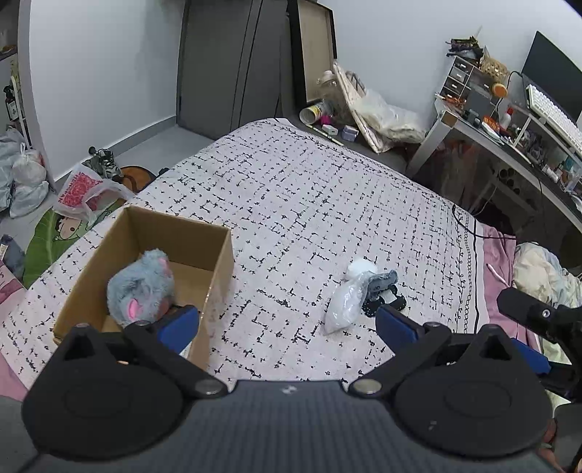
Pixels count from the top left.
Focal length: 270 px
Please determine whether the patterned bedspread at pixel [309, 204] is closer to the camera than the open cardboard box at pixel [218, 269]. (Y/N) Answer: N
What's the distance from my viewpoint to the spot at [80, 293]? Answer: That's 23 centimetres.
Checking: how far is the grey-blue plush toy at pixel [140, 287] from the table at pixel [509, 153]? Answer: It comes to 85 centimetres.
